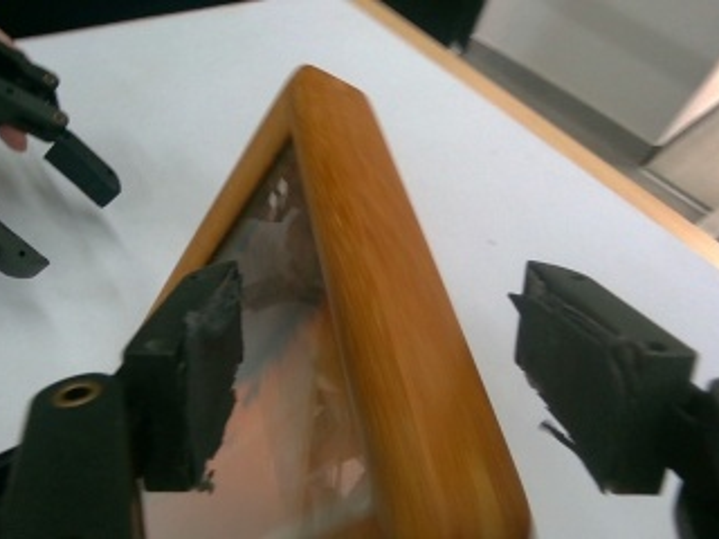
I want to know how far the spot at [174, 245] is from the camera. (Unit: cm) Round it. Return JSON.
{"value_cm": 29}
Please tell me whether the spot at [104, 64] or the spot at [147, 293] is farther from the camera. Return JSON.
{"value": "spot at [104, 64]"}
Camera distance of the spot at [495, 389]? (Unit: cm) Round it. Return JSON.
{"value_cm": 26}
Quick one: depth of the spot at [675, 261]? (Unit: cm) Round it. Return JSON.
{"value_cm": 36}
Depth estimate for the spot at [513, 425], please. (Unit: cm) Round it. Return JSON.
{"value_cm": 25}
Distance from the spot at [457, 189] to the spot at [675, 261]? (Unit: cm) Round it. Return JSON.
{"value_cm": 16}
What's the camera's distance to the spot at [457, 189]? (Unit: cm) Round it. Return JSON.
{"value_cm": 36}
